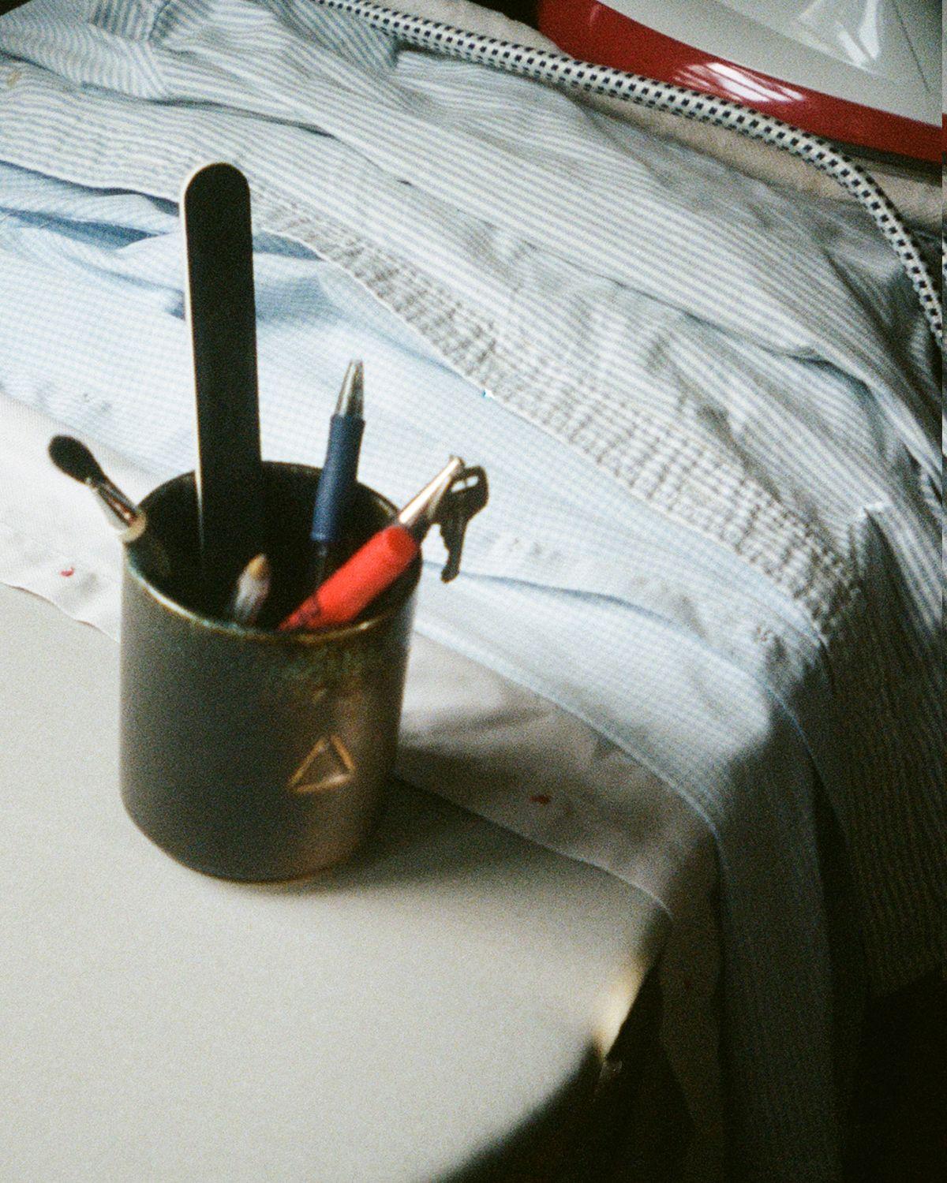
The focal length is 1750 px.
* **width (the black nail file):** 1.7 cm.
* **the blue ballpoint pen grip opening:** 1.0 cm.
* **width (the pen holder cup):** 7.9 cm.
* **lens-to-makeup brush @ <111, 503> distance:** 47.6 cm.
